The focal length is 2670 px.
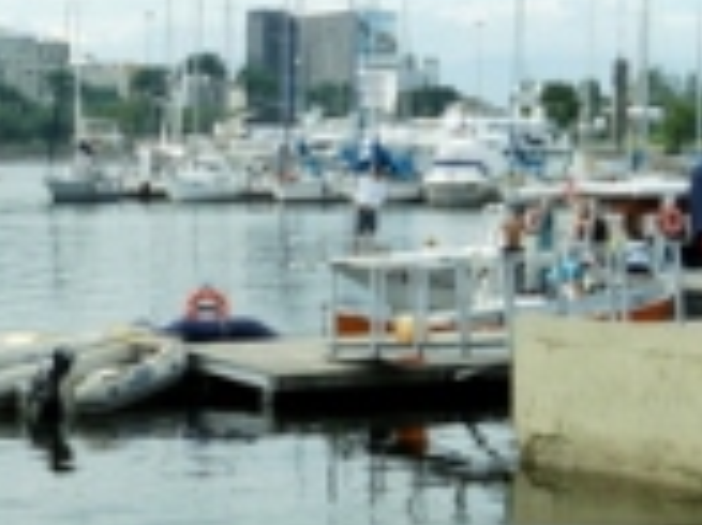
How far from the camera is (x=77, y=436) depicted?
33.7 meters

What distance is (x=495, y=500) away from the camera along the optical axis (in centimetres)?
2784

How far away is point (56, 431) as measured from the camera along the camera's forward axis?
34263mm

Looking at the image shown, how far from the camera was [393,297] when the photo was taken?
41046 mm

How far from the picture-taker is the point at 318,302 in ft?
200

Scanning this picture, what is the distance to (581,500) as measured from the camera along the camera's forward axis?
25908 millimetres

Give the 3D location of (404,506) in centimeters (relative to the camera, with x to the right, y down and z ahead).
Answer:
(55, 252, 2785)

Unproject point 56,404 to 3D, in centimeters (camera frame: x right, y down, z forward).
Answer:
(-389, 187, 3509)

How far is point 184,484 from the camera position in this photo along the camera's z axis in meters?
29.5

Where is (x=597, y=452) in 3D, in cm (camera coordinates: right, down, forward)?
(243, 188, 2678)

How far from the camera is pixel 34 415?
3483cm

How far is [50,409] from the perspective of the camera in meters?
35.0
